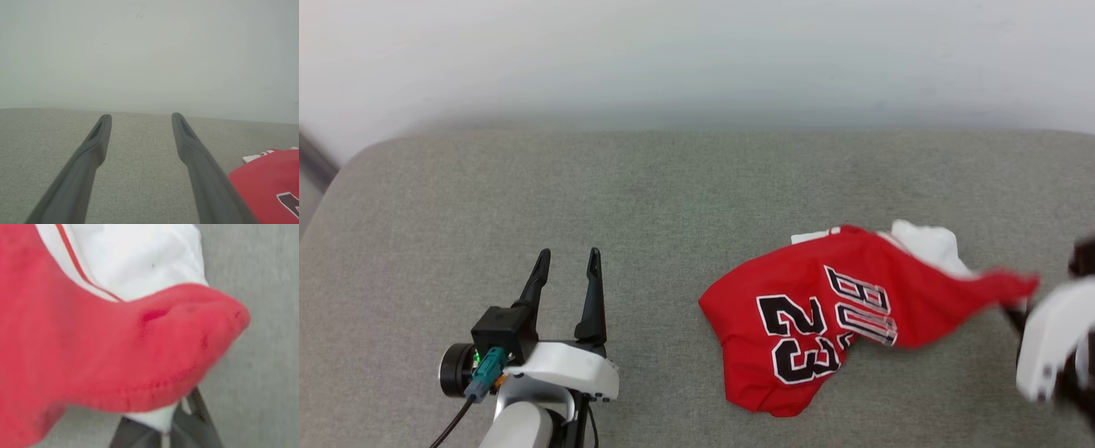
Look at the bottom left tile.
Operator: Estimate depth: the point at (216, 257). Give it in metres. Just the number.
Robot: 0.229
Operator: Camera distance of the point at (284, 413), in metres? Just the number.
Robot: 0.190
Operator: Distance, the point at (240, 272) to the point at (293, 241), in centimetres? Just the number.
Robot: 4.6
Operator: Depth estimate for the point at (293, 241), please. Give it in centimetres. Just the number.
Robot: 23.0
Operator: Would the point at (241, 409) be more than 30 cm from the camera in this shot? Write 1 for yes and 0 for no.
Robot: 0
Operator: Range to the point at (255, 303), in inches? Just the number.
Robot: 8.4
